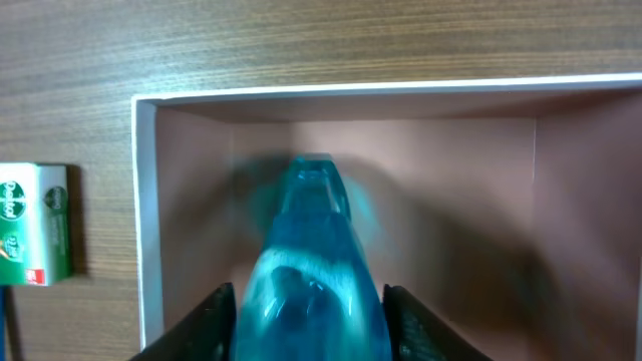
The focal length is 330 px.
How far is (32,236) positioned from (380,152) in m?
0.24

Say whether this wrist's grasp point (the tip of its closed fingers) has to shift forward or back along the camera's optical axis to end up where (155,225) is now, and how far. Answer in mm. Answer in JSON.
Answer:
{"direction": "forward", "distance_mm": 43}

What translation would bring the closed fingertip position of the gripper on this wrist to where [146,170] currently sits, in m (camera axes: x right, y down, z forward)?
(-0.070, -0.038, 0.039)

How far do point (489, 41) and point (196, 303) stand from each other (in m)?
0.22

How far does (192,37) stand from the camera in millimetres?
223

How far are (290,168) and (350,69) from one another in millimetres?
74

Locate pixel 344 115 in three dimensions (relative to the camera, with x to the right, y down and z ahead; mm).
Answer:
(15, -36, 187)

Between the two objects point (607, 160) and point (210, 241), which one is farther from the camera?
point (210, 241)

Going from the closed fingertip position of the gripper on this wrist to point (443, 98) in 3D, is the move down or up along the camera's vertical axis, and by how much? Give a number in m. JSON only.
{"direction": "up", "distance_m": 0.067}

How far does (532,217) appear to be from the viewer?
19.3 centimetres

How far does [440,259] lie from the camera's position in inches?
8.03

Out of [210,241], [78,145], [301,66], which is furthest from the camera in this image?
[78,145]

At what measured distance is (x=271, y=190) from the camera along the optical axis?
21.8cm

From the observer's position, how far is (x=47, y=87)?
0.24 metres

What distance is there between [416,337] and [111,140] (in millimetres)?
249

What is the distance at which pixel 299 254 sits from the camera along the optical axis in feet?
0.23

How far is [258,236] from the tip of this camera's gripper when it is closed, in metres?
0.13

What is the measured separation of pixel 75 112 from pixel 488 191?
0.965 ft

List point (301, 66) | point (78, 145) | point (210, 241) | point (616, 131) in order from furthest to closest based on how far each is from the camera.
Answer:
1. point (78, 145)
2. point (301, 66)
3. point (210, 241)
4. point (616, 131)

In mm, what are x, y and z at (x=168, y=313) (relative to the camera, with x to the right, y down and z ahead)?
(-67, 59, 143)

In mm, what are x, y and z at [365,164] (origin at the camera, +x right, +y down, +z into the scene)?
(30, -9, 208)

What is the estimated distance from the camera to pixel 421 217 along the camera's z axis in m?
0.20

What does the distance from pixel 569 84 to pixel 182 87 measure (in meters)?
0.22

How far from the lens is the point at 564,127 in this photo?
161mm

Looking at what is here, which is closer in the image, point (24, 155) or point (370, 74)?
point (370, 74)

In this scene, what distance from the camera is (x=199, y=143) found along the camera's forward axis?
172 mm
